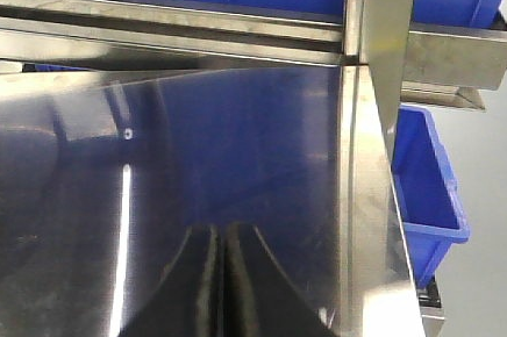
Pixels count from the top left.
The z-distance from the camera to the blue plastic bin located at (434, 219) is forty-three inches.
